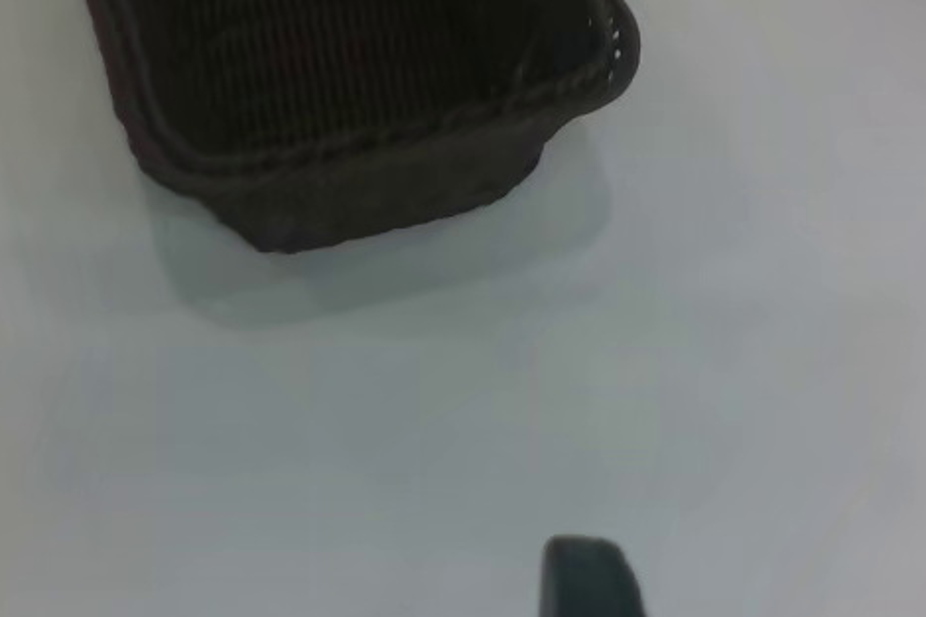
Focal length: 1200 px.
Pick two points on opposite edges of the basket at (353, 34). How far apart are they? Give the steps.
Real size ~ 19.8 cm
Edges: (101, 47), (637, 47)
Size in the image = 637 - 101 = 536 px
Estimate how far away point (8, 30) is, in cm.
58.2
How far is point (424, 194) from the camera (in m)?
0.485
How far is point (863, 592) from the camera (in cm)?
45.0
